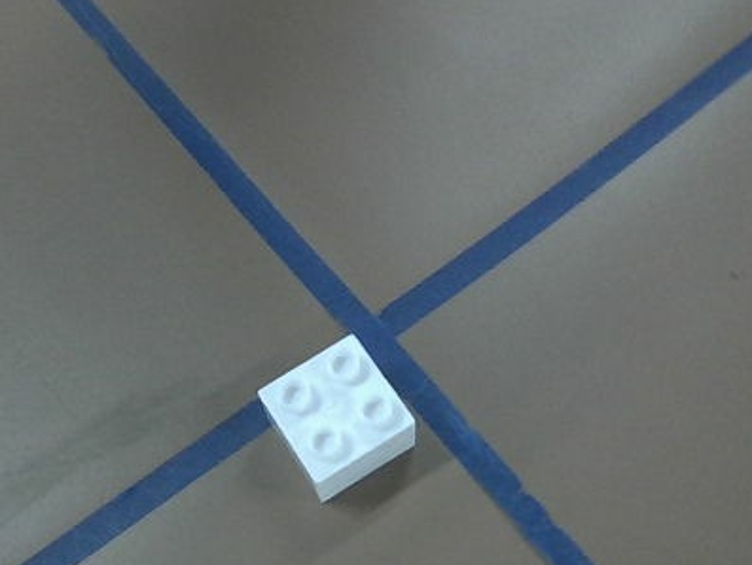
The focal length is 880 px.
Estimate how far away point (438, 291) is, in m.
0.274
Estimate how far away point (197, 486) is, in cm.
25.7
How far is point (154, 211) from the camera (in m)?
0.296
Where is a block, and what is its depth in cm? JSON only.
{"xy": [336, 410], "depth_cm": 23.8}
